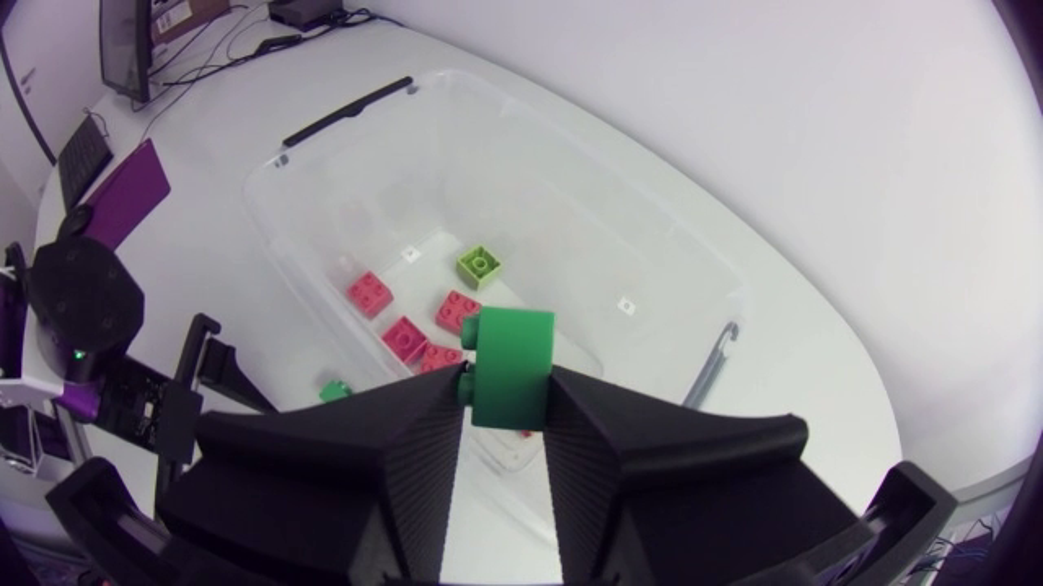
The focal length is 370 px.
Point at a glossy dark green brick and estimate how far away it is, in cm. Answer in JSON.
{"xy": [512, 368], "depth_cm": 9.3}
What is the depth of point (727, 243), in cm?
44.9
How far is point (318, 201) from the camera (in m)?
0.244
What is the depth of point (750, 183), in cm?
44.7
